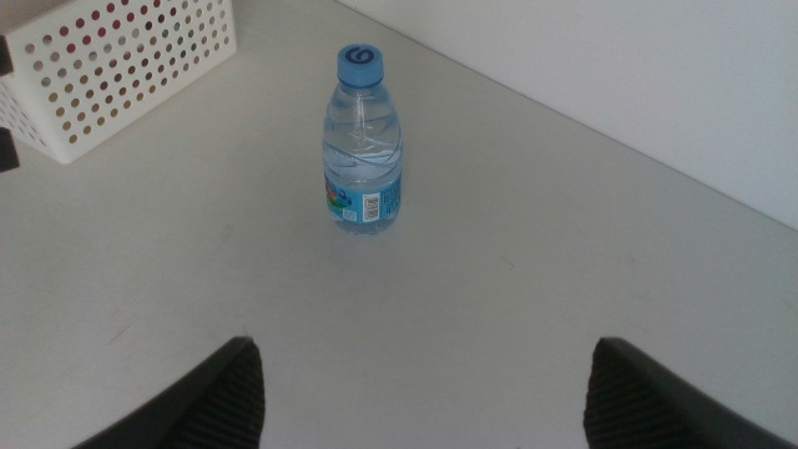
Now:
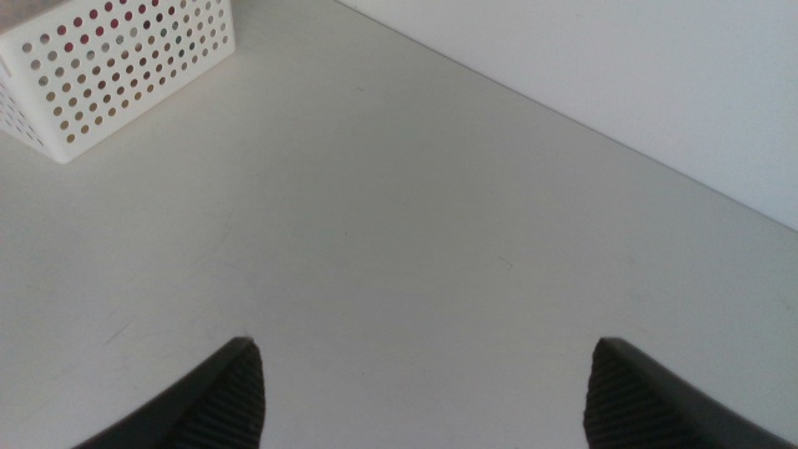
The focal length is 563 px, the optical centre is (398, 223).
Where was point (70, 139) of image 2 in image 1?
[72, 139]
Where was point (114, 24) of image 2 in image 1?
[116, 25]
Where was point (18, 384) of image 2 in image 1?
[20, 384]
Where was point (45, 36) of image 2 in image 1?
[47, 37]
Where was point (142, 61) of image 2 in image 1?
[144, 62]
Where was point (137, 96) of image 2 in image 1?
[139, 97]
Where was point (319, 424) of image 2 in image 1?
[321, 424]
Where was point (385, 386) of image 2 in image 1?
[387, 385]
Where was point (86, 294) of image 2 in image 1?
[88, 294]
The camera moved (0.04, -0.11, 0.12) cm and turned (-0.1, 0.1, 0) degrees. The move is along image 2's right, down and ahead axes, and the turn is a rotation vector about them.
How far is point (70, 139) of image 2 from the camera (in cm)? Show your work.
Same point in image 1: (72, 139)
Lens distortion: small
Without the rotation = (72, 139) rotated by (0.1, -0.1, 0) degrees = (71, 138)
Parallax in x = 71 - 70 = 1 px, too small to triangulate
Estimated depth ≈ 52.2 cm
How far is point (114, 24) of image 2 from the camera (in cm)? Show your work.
Same point in image 1: (116, 25)
Lens distortion: small
Without the rotation = (116, 25) rotated by (0.1, -0.1, 0) degrees = (115, 24)
Parallax in x = 115 - 114 = 1 px, too small to triangulate
Estimated depth ≈ 49.5 cm
